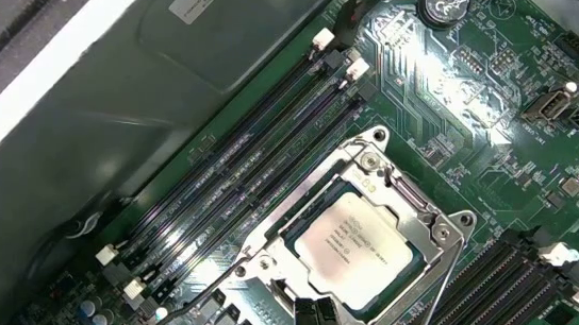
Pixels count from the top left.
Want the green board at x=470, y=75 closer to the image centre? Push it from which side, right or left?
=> Right.
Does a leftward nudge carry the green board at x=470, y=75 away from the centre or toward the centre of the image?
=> Toward the centre.
